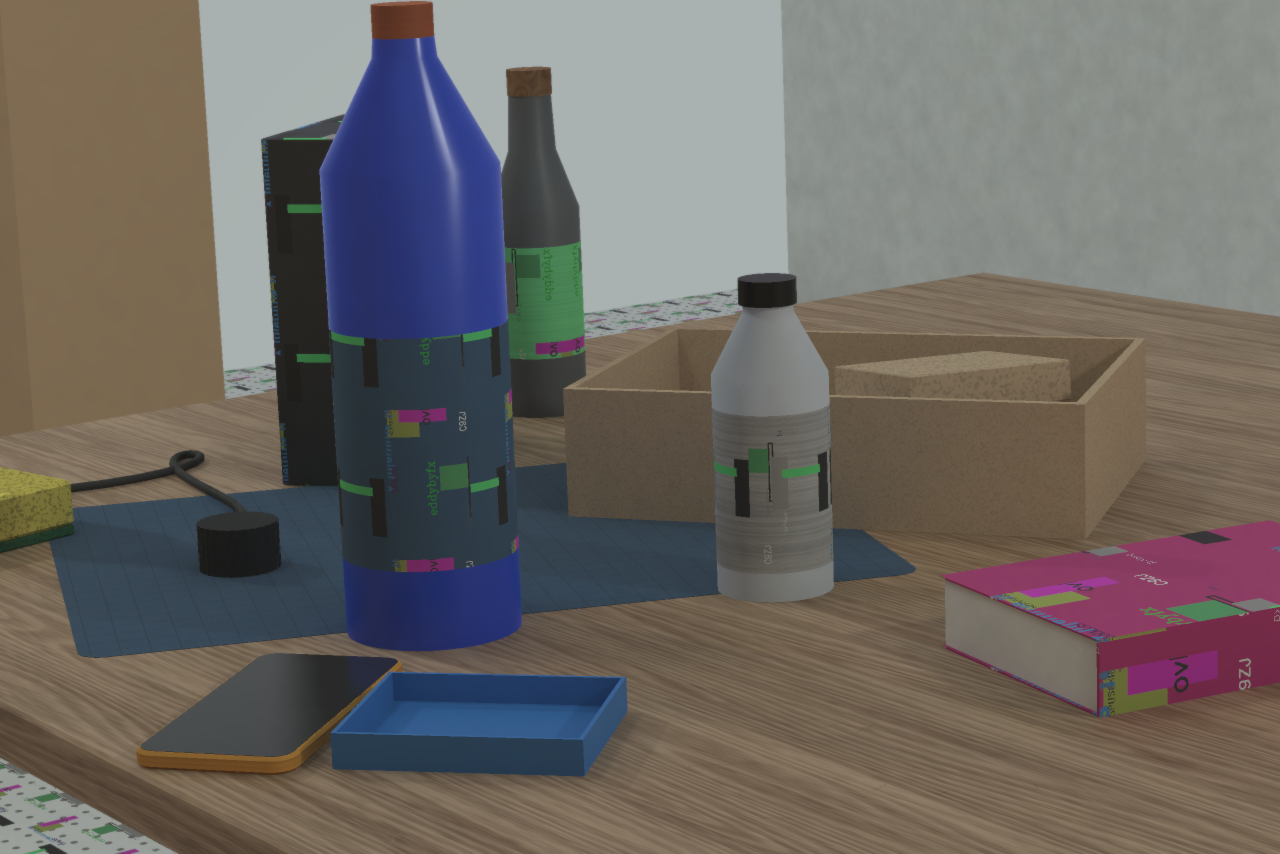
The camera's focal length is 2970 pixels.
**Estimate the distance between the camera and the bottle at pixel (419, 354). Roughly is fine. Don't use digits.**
one hundred forty-two centimetres

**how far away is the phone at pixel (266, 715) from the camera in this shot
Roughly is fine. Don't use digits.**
one hundred thirty-three centimetres

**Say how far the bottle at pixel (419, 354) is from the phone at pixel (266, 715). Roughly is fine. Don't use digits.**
twenty centimetres

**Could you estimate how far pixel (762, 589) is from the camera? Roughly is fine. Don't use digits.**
one hundred fifty-one centimetres

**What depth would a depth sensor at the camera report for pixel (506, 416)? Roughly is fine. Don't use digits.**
one hundred forty-five centimetres

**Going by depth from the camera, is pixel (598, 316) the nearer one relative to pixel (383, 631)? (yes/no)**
no

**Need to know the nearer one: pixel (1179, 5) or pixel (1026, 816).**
pixel (1026, 816)

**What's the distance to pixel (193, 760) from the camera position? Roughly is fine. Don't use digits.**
one hundred twenty-eight centimetres

